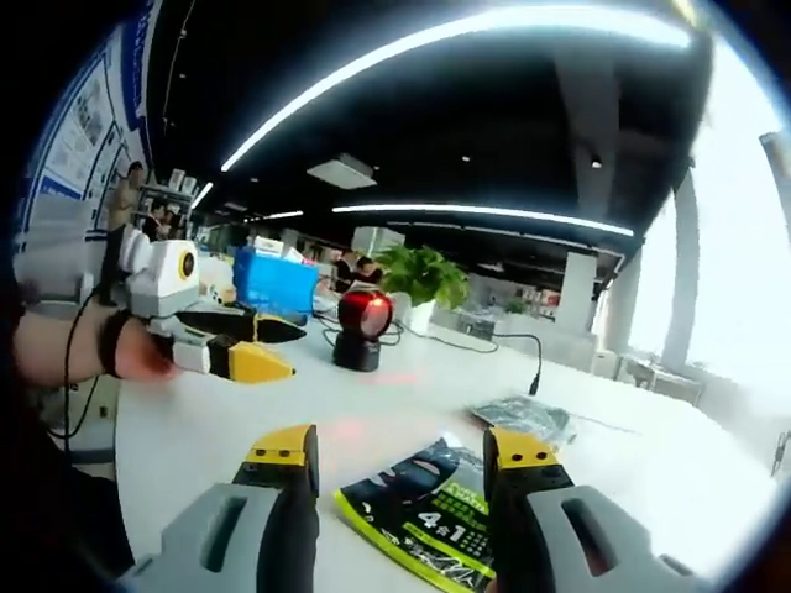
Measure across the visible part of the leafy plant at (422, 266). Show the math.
True size: about 19.6 cm
Edge pixels: (420, 303), (424, 247)
Size in pixels = sqrt((424 - 420)^2 + (303 - 247)^2) = 56 px
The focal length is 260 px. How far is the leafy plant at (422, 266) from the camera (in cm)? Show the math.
Distance from the camera = focal length * true size / size in pixels = 260 * 19.6 / 56 = 91.0 cm
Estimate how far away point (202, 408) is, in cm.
17.4
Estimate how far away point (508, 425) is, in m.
0.291
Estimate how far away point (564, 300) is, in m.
4.639
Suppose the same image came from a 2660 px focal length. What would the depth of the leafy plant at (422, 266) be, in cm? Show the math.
Distance from the camera = focal length * true size / size in pixels = 2660 * 19.6 / 56 = 931.0 cm
